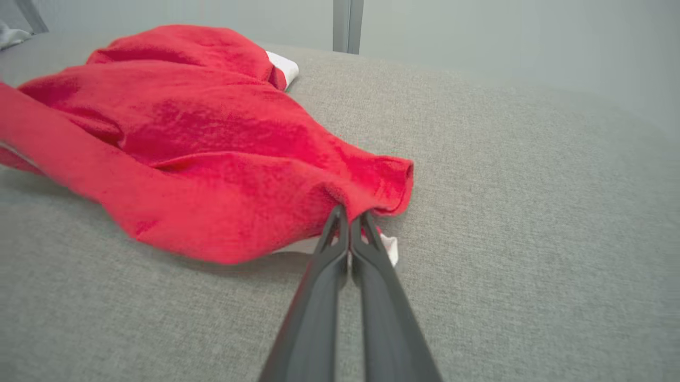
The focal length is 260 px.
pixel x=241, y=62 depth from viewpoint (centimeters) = 21
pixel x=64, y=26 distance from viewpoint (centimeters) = 79
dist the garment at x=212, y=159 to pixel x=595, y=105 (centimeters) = 44
